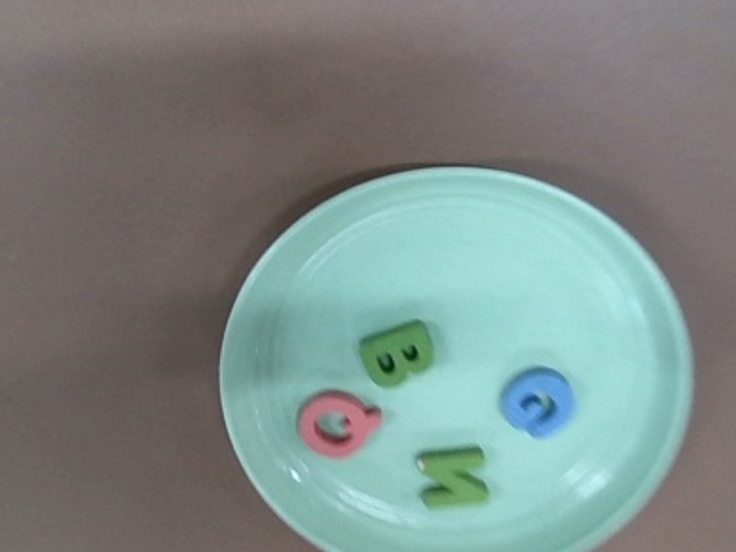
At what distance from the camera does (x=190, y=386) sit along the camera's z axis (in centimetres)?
34.5

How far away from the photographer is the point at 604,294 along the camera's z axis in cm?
30.8

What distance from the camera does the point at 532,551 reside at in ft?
1.095

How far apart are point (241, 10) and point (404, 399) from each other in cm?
17.7

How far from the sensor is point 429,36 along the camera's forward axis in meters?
0.287

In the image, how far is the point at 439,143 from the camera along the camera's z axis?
0.299 meters

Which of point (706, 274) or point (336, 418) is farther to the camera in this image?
point (336, 418)

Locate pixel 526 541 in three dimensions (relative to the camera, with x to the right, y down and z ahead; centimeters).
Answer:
(7.5, 12.6, 33.7)

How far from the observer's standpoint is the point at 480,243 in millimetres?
308

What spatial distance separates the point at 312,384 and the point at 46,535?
176 millimetres

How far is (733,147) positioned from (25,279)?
30.6 cm

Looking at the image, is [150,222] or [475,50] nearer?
[475,50]

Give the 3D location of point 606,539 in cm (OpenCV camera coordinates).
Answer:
(11.8, 13.0, 35.1)

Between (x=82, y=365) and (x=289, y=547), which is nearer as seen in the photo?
(x=82, y=365)

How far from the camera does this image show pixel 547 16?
28.0 centimetres

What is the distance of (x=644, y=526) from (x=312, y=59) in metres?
0.264

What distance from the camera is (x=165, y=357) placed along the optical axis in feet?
1.118
